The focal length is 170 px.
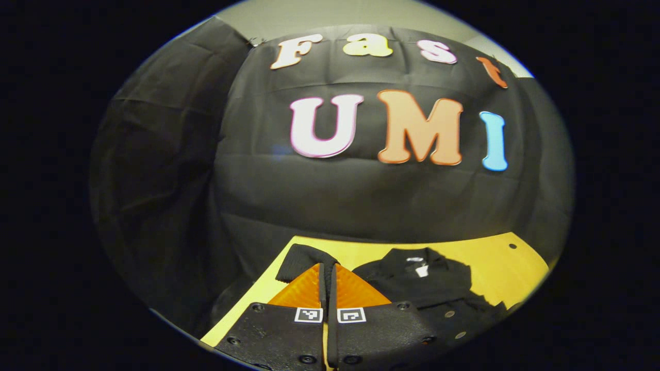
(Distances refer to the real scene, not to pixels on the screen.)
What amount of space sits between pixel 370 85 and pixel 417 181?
1.490 feet

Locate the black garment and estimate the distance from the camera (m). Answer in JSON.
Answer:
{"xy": [412, 288], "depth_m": 0.267}

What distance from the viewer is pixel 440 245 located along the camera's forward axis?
0.490 meters

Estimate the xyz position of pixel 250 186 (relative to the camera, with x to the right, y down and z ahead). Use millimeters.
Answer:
(-346, -4, 657)

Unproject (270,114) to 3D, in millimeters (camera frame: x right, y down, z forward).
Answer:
(-271, -381, 641)

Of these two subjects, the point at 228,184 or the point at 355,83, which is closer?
the point at 355,83

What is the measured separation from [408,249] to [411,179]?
0.903 ft

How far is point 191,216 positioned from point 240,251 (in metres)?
0.391

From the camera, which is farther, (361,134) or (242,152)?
(242,152)

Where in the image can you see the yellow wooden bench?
(495,263)

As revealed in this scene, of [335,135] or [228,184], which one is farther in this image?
[228,184]

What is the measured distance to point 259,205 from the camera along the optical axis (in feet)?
2.153

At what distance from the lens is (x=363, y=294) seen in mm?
77

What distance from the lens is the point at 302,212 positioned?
623 mm

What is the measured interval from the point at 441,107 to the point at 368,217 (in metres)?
0.552

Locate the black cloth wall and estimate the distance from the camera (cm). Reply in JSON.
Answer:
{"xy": [360, 205], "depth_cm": 57.6}

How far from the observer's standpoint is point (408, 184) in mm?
527

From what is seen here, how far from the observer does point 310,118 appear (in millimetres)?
593

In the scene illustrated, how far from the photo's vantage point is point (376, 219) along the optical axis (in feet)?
1.886

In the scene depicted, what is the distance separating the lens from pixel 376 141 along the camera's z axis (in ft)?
1.724
